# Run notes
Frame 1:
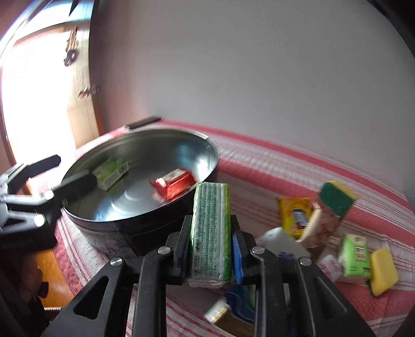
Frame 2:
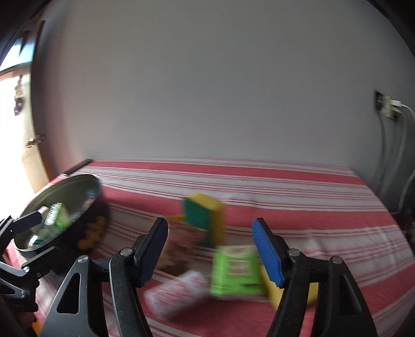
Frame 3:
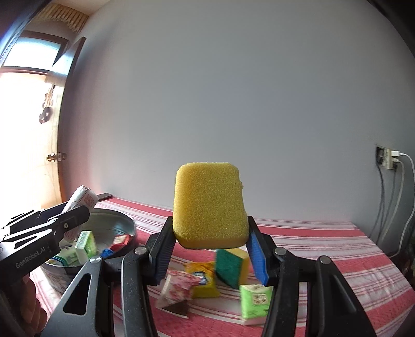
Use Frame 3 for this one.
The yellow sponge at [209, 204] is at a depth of 4.2 in.
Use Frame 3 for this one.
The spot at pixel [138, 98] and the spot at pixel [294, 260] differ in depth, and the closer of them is the spot at pixel [294, 260].
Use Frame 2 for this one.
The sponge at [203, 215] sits 7.5 in from the camera.
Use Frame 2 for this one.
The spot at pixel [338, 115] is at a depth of 12.9 in.
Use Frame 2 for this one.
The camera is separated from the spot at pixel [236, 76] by 14.0 in.
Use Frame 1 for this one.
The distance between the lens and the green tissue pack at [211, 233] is 3.7 in.
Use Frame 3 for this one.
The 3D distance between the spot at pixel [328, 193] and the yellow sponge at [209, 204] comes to 20.3 in.
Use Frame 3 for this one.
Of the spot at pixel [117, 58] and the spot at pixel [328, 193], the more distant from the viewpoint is the spot at pixel [117, 58].
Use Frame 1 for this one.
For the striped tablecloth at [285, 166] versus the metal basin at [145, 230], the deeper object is the striped tablecloth.
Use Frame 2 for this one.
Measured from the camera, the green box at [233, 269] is 5.9 in away.
